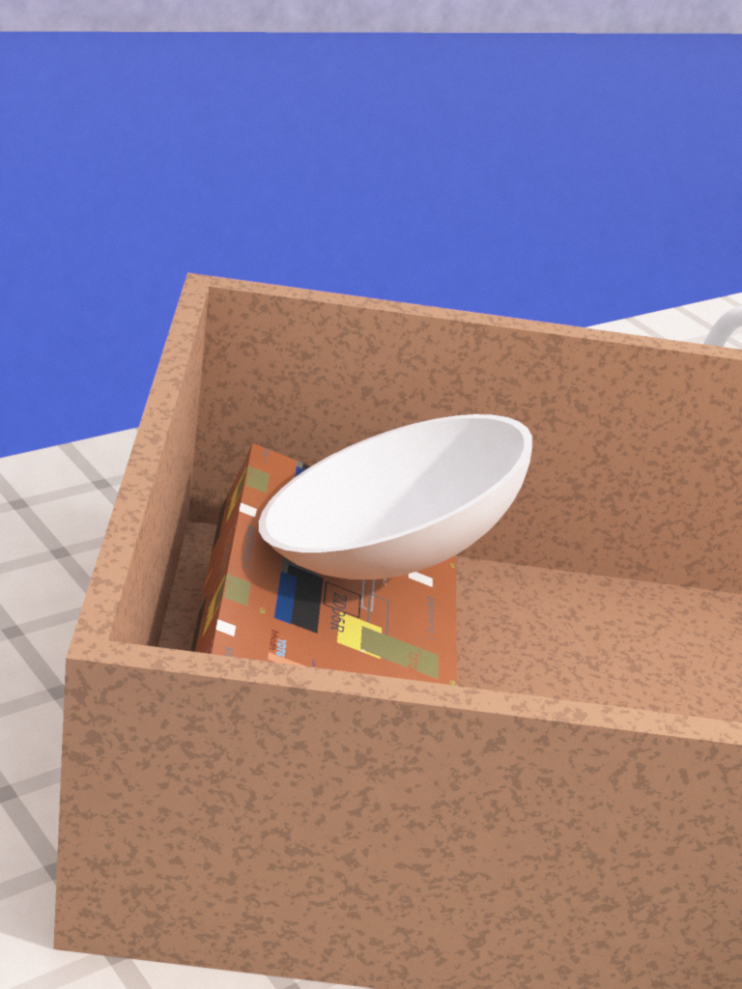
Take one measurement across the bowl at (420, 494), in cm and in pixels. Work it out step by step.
Real size ≈ 10.0 cm
Endpoints: (273, 547), (530, 456)
Size in the image = √((530 − 273)² + (547 − 456)²) = 273 px
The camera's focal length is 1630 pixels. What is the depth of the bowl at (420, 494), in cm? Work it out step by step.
Depth = focal length × real size ÷ size in the image = 1630 × 10.0 ÷ 273 = 59.7 cm
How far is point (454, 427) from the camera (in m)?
0.657
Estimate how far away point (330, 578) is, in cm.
62.6
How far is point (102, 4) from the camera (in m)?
3.633
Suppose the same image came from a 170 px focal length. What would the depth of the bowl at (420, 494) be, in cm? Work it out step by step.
Depth = focal length × real size ÷ size in the image = 170 × 10.0 ÷ 273 = 6.2 cm
